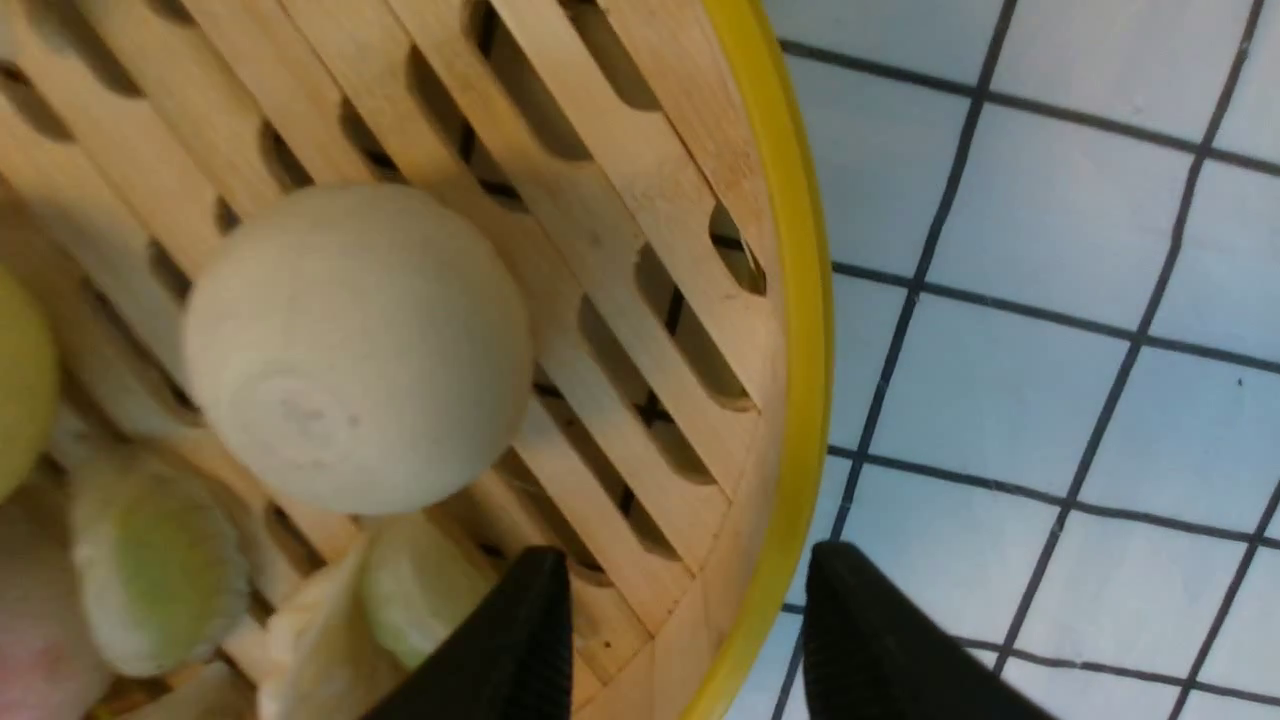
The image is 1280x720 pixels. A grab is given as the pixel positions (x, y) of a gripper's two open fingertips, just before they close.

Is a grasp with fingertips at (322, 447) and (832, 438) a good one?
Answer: No

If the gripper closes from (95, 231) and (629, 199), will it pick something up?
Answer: No

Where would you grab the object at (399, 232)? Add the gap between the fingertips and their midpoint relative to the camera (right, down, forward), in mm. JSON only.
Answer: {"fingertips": [[234, 151], [528, 496]], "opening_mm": 72, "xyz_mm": [-44, -7, 150]}

